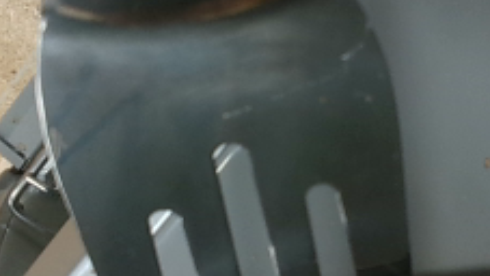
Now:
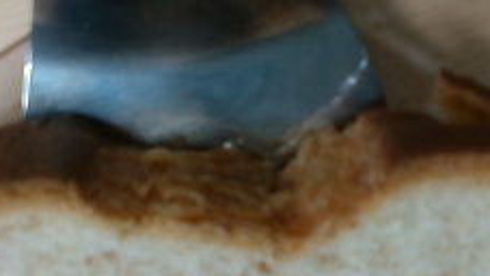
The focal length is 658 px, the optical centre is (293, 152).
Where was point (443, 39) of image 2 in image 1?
out of view
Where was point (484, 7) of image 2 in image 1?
out of view
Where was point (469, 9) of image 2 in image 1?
out of view
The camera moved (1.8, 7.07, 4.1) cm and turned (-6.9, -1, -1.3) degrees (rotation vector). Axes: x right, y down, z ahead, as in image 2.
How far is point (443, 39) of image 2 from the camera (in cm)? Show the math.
In image 1: out of view, so can't triangulate
Estimated depth ≈ 11.8 cm
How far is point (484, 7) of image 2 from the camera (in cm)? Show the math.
In image 1: out of view, so can't triangulate
Estimated depth ≈ 11.7 cm
